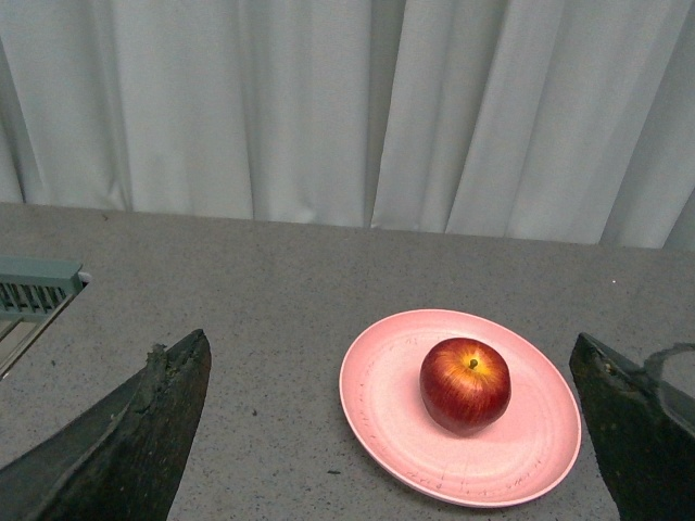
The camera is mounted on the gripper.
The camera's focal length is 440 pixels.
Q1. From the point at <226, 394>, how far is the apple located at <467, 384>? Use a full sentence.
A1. Going straight from the point at <226, 394> to the apple located at <467, 384> covers 23.1 cm.

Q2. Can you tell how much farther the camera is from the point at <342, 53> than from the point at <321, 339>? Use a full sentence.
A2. Relative to the camera, the point at <342, 53> is deeper than the point at <321, 339> by 8.4 cm.

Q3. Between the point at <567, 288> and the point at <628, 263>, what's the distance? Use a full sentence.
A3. The vector from the point at <567, 288> to the point at <628, 263> has a length of 15.8 cm.

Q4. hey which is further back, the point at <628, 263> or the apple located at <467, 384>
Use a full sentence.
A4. Of the point at <628, 263> and the apple located at <467, 384>, the more distant from the viewpoint is the point at <628, 263>.

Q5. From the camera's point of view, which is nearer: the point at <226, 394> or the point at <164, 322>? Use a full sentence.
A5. Of the point at <226, 394> and the point at <164, 322>, the one in front from the camera's view is the point at <226, 394>.

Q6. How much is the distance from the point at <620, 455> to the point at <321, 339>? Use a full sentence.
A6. distance from the point at <620, 455> to the point at <321, 339> is roughly 42.9 cm

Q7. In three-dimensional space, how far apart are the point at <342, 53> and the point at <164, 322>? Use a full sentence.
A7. Going straight from the point at <342, 53> to the point at <164, 322> covers 42.0 cm.

